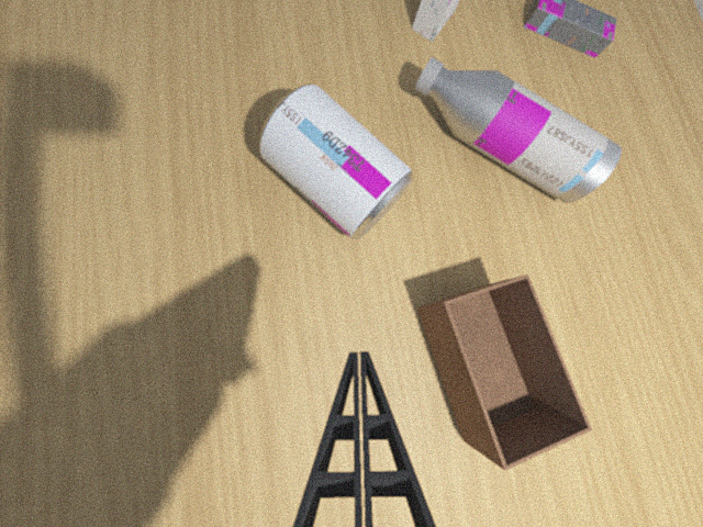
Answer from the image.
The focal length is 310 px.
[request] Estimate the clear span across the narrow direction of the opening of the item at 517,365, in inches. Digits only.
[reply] 2.7
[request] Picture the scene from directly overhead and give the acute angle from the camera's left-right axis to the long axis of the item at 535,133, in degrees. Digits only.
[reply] 30
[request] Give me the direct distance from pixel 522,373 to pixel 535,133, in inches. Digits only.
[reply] 8.4
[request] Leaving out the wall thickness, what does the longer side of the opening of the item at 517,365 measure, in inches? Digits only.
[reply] 4.5
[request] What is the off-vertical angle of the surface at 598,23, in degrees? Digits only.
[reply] 90
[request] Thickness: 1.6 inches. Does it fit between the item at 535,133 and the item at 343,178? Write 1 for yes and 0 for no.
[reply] 1
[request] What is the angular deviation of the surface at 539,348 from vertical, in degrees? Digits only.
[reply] 0
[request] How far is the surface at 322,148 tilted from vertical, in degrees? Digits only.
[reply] 68
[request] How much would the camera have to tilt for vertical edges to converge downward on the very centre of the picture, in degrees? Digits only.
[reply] 14
